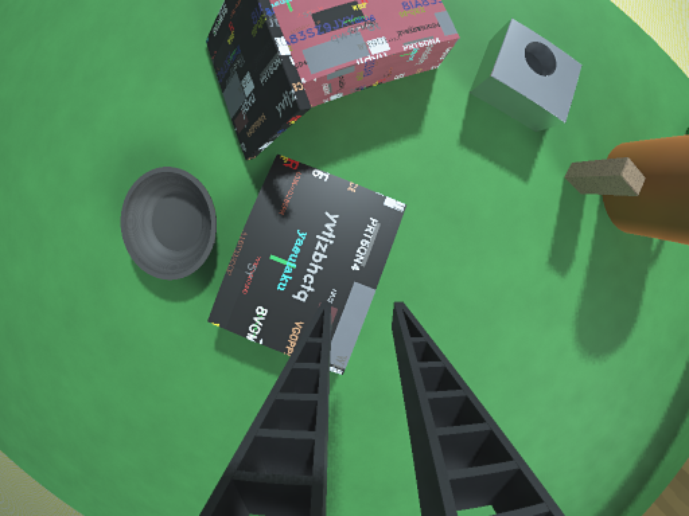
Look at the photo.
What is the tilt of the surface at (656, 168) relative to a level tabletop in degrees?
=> 90°
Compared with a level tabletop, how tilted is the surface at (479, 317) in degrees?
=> 0°
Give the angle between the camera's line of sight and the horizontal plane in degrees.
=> 80°
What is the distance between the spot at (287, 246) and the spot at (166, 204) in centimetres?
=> 10cm
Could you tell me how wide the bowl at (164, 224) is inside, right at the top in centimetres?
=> 7cm
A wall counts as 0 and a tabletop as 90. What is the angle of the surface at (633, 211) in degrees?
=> 0°
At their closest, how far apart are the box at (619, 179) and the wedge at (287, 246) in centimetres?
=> 13cm
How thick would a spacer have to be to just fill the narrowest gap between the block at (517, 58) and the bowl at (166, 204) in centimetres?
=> 20cm
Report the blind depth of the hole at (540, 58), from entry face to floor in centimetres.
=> 2cm
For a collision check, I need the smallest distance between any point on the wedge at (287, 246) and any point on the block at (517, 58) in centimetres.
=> 10cm
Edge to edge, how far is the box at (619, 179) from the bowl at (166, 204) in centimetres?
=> 26cm
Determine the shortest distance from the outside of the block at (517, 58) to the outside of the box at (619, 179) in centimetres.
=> 4cm
